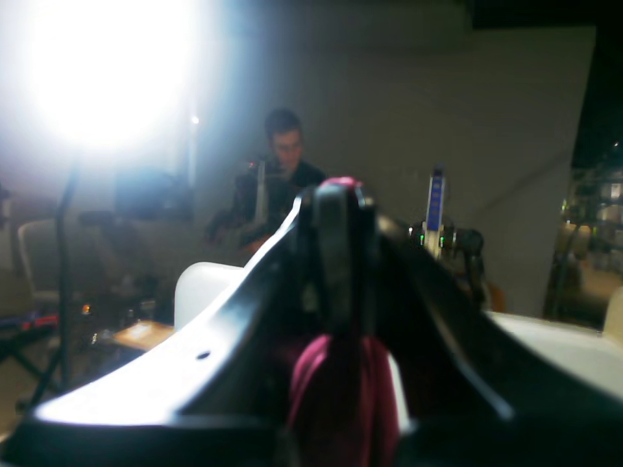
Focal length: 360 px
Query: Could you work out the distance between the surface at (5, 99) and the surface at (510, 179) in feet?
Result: 12.4 feet
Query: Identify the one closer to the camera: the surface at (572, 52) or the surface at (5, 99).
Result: The surface at (572, 52)
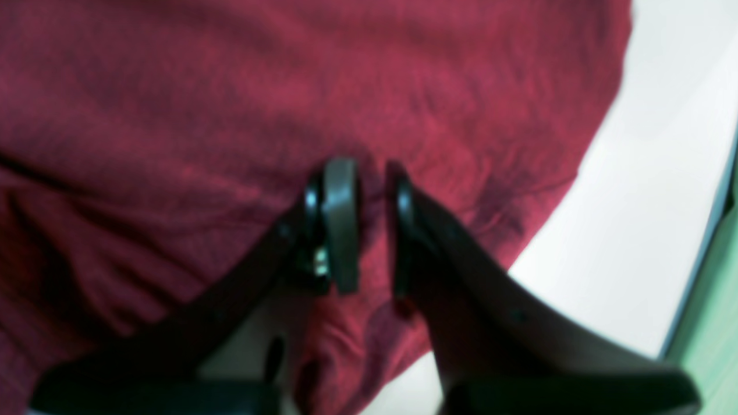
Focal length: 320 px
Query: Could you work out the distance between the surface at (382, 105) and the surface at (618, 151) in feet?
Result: 0.4 feet
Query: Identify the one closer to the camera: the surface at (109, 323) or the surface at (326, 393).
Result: The surface at (109, 323)
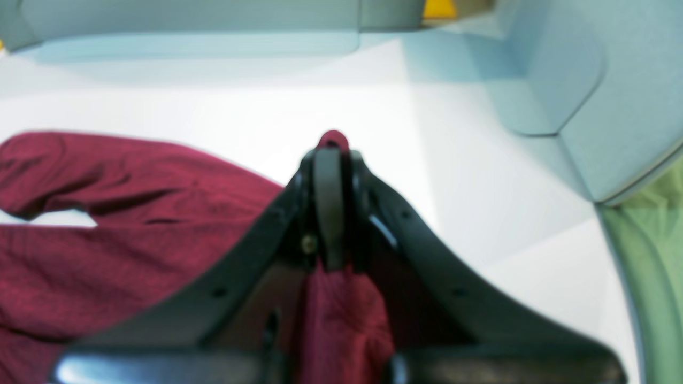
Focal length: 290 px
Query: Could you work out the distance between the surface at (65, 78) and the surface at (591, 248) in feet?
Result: 2.3 feet
